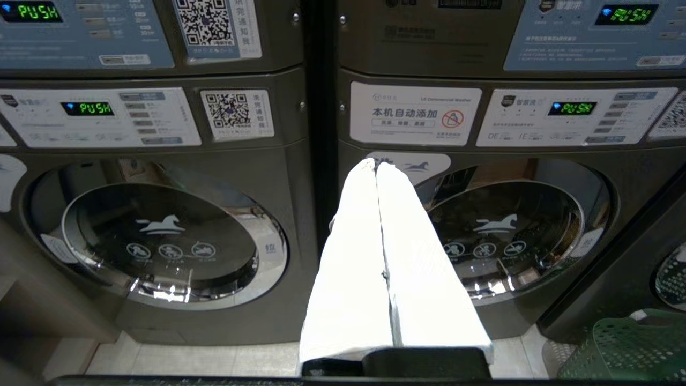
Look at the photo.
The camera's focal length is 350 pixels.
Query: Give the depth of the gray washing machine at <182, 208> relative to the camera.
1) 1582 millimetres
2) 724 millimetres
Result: 2)
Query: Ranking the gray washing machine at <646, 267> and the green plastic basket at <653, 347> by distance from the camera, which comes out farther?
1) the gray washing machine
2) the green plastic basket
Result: 2)
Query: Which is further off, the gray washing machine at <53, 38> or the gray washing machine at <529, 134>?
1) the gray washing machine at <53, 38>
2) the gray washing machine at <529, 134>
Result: 2)
